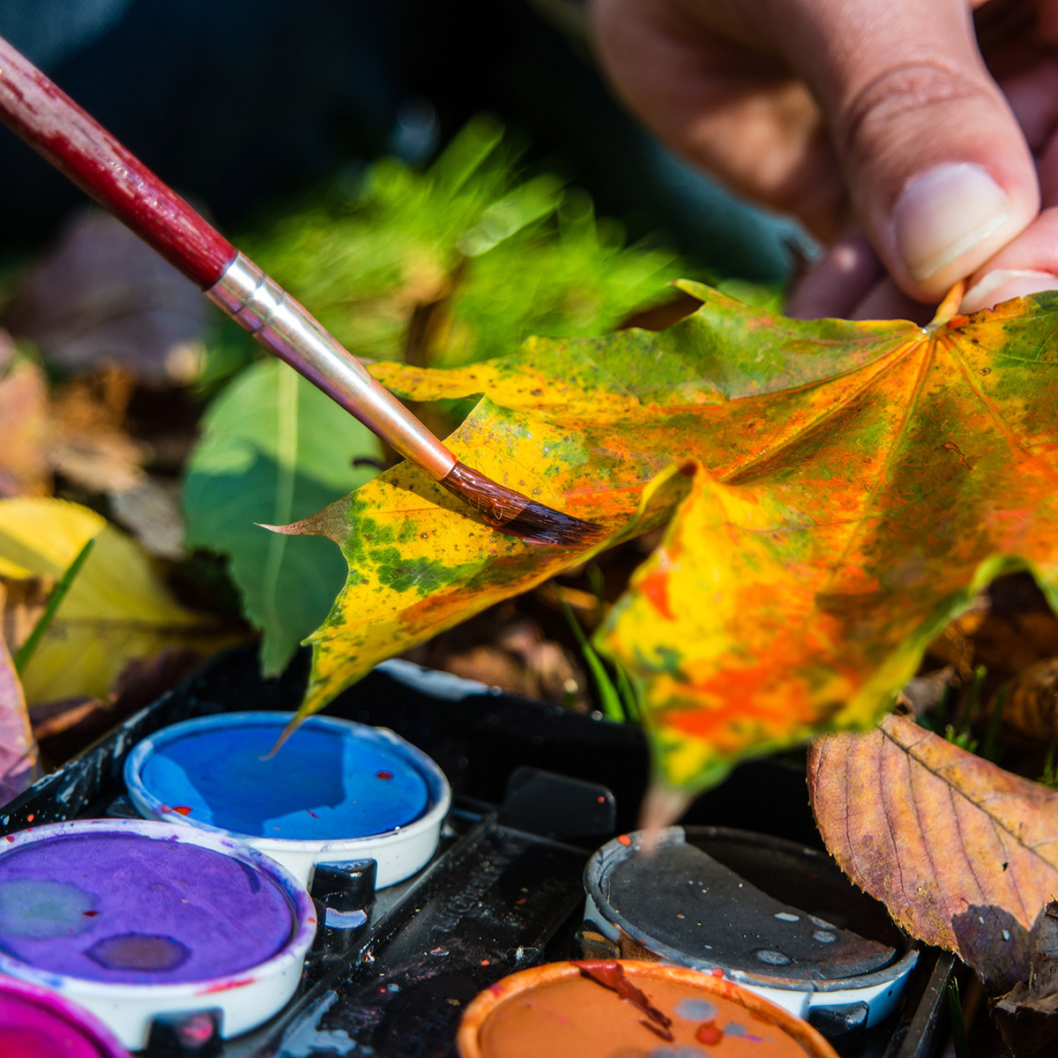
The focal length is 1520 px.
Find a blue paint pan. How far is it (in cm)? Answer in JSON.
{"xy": [296, 788], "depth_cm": 14.6}
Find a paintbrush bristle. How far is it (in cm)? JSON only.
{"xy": [517, 511], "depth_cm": 12.9}
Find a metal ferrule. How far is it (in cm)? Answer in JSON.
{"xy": [324, 361], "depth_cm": 12.8}
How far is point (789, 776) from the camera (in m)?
0.152
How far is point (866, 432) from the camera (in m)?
0.137
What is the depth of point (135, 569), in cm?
19.1
